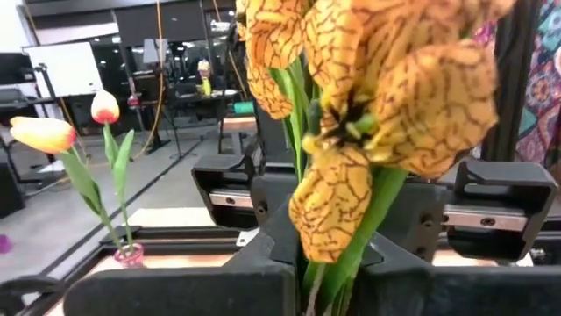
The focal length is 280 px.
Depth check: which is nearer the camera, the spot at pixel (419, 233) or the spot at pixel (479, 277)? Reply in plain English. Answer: Comparing how far the spot at pixel (419, 233) and the spot at pixel (479, 277) are from the camera, the nearer is the spot at pixel (479, 277).
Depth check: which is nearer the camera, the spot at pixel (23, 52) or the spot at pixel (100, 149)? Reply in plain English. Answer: Comparing how far the spot at pixel (23, 52) and the spot at pixel (100, 149) are from the camera, the nearer is the spot at pixel (23, 52).
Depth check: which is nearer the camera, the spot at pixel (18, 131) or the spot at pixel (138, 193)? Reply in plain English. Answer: Comparing how far the spot at pixel (18, 131) and the spot at pixel (138, 193) are from the camera, the nearer is the spot at pixel (18, 131).
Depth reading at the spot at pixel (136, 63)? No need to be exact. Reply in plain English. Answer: The range from the camera to the spot at pixel (136, 63) is 3.9 m.
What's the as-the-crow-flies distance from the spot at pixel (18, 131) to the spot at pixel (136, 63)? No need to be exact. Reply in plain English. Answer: As the crow flies, the spot at pixel (18, 131) to the spot at pixel (136, 63) is 4.3 m.
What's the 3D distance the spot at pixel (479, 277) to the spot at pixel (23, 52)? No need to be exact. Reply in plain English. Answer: The real-world distance between the spot at pixel (479, 277) and the spot at pixel (23, 52) is approximately 4.6 m.
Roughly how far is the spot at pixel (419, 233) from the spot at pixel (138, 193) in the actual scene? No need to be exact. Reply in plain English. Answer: The direct distance between the spot at pixel (419, 233) and the spot at pixel (138, 193) works out to 3.3 m.
